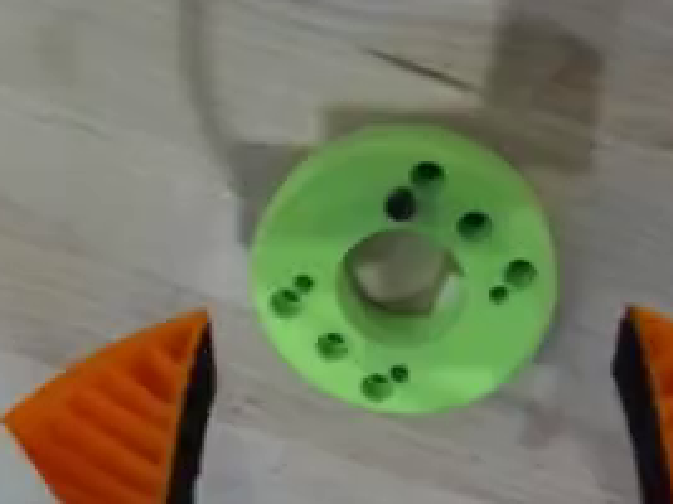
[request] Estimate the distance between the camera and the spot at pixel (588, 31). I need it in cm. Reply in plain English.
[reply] It's 25.0 cm away.
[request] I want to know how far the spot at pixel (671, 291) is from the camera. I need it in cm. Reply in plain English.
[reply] Approximately 27.4 cm.
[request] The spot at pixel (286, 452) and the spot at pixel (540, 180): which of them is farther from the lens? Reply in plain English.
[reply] I'd go with the spot at pixel (286, 452).
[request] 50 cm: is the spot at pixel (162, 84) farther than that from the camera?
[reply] No.
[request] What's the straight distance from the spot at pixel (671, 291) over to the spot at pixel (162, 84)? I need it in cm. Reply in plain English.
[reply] About 16.4 cm apart.
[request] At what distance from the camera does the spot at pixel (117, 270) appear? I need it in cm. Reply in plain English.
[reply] Estimated at 30.2 cm.
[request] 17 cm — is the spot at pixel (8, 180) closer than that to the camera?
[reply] No.
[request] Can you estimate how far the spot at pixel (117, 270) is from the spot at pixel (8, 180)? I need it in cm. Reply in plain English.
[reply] roughly 4.3 cm
